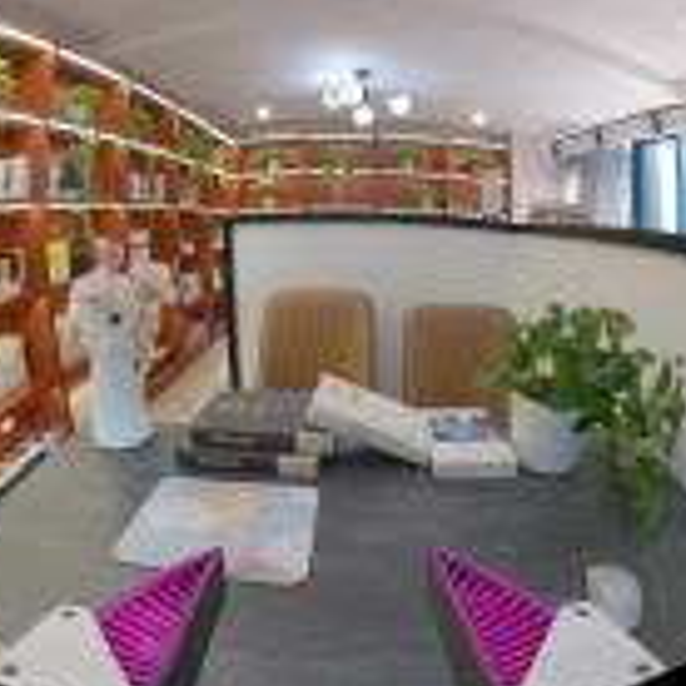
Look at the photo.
Depth reading at the spot at [131, 221]?

271 cm.

How long would a straight line from the spot at [315, 47] to the spot at [370, 315] be?

189 cm.

Depth to the spot at [454, 340], please.

133 cm.

